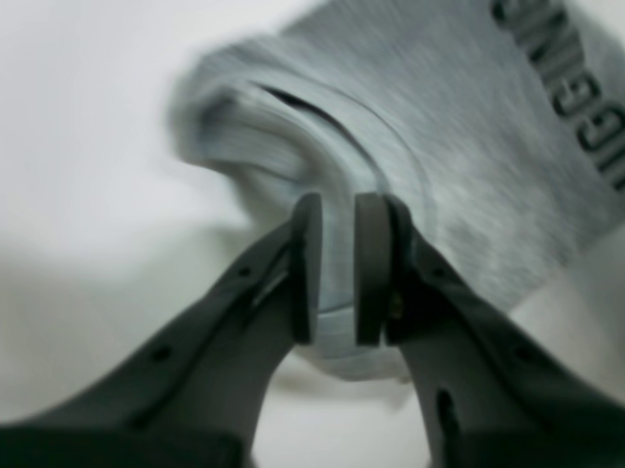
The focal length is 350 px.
For this image, is the point at (x=202, y=154) less than 15 cm away from the camera? True or false? Answer: false
For this image, is the point at (x=569, y=218) less than 30 cm away from the camera? True or false? Answer: true
For this image, is the point at (x=214, y=190) less than 40 cm away from the camera? True or false? Answer: true
For this image, is the point at (x=302, y=425) less than 40 cm away from the camera? True or false? Answer: true
For this image, is the point at (x=519, y=70) less than 50 cm away from the camera? True or false? Answer: true
For this image, is the point at (x=480, y=311) less than 13 cm away from the camera? True or false? Answer: true
